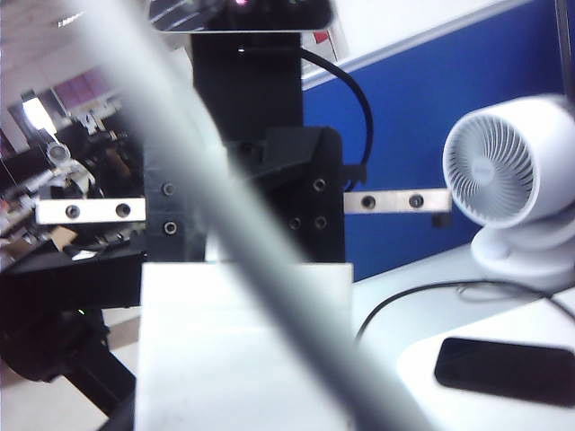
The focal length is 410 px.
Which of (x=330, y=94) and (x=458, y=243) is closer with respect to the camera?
(x=330, y=94)

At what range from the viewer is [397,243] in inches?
35.08

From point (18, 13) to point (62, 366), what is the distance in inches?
198.91

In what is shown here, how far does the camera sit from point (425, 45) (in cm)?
74.6

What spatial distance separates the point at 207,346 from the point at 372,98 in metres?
0.750

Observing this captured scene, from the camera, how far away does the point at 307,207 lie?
15.8 cm

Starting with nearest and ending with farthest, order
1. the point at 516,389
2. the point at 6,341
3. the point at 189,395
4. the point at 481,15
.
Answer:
the point at 189,395, the point at 6,341, the point at 516,389, the point at 481,15

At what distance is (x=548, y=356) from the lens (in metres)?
0.525

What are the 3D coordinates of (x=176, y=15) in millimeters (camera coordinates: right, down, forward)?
(-43, -73, 151)

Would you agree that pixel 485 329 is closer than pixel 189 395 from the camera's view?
No

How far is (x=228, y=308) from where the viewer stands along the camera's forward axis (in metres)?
0.080

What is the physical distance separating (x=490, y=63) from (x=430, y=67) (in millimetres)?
111

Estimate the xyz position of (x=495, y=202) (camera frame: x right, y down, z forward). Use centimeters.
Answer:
(32.8, -1.9, 66.4)

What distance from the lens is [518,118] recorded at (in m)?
0.622

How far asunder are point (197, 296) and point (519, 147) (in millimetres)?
642

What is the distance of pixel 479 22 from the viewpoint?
736 millimetres

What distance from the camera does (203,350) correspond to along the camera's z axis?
0.258 ft

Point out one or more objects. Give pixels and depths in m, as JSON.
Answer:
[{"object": "white round desk fan", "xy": [508, 180], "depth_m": 0.635}, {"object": "flat black phone", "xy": [502, 368], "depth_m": 0.539}]
